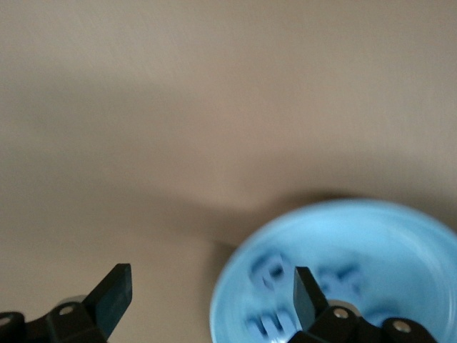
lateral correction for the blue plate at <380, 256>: Right
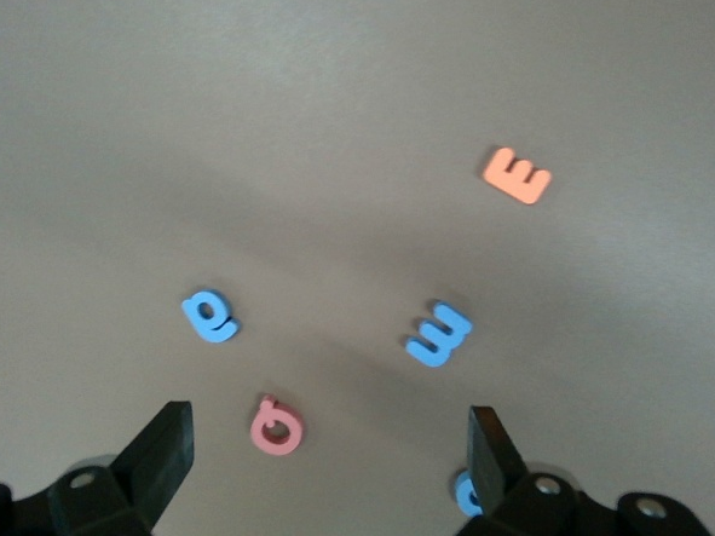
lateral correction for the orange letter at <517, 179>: Right
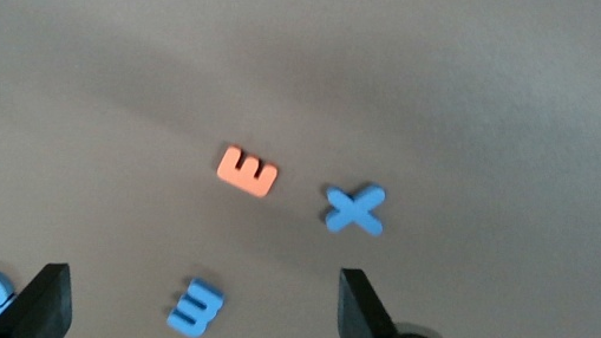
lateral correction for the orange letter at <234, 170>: Right
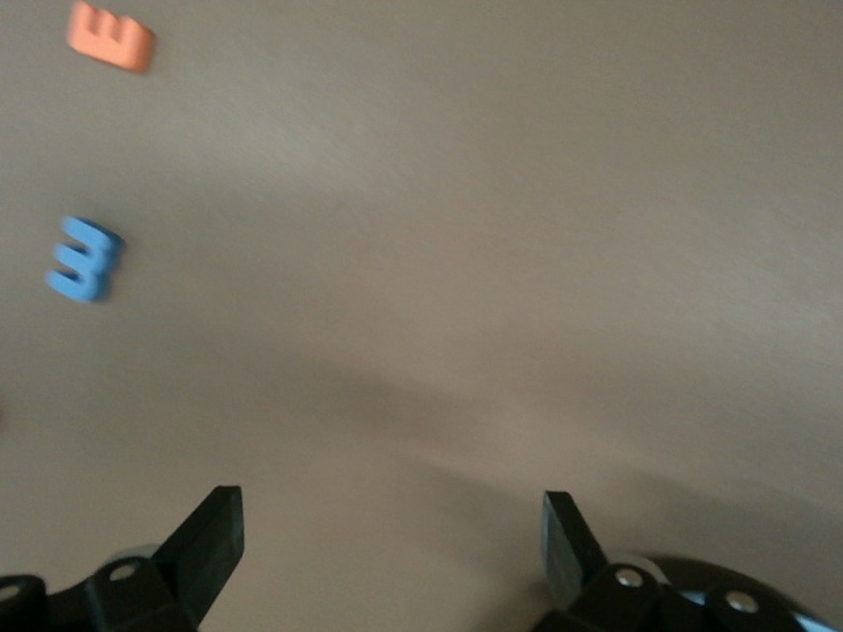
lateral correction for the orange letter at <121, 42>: Left
